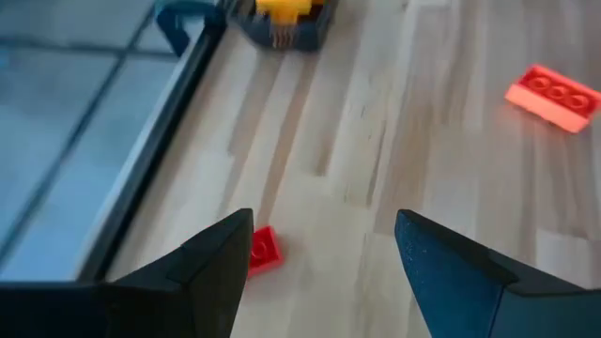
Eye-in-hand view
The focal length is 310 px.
Ignoring sideways offset, the red block at (x=266, y=256) is ahead of the fingertips along the approach axis by 12.1 centimetres.
In the plane perpendicular to the gripper's axis, the tool must move to align with the red block at (x=266, y=256) by 4.2 centimetres to the left and 10.0 centimetres down.
